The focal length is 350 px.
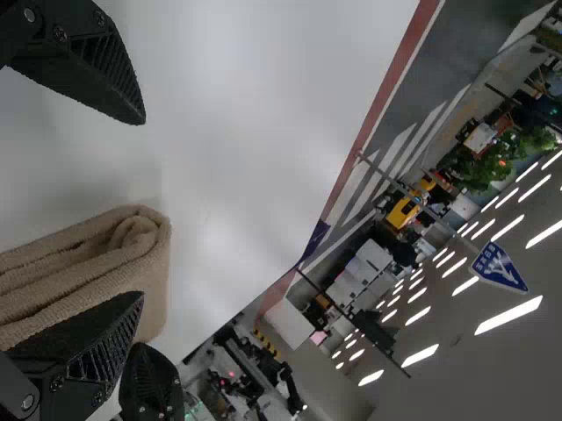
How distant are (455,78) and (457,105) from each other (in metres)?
1.437

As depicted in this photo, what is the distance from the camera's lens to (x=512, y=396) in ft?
12.167

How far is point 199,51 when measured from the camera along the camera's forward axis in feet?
0.738

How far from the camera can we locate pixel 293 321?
6711 mm

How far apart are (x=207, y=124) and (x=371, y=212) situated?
7543mm

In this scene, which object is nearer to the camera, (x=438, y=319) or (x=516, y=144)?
(x=438, y=319)

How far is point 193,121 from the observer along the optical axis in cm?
26.8

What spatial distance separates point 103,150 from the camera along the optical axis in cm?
22.5

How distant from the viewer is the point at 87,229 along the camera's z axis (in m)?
0.256

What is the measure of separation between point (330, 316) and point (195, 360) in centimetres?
670.4

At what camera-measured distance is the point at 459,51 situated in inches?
149.55

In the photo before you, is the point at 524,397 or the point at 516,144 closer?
the point at 524,397

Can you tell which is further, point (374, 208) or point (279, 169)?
point (374, 208)

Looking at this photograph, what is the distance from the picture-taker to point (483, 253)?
313.6cm

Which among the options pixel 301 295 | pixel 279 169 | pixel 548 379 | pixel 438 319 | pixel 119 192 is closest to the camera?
pixel 119 192

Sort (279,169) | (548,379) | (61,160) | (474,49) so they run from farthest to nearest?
1. (474,49)
2. (548,379)
3. (279,169)
4. (61,160)

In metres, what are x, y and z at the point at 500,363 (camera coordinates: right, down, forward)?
(2.731, 1.949, 4.242)

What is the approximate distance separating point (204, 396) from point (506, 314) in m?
5.291

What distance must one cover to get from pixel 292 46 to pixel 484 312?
20.771 feet

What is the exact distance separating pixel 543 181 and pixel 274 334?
6266 mm

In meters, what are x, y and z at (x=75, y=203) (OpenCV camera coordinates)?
(-0.144, -0.002, 0.239)

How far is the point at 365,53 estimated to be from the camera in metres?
0.390

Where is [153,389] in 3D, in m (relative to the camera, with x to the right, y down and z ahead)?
(-0.127, 0.183, 0.342)
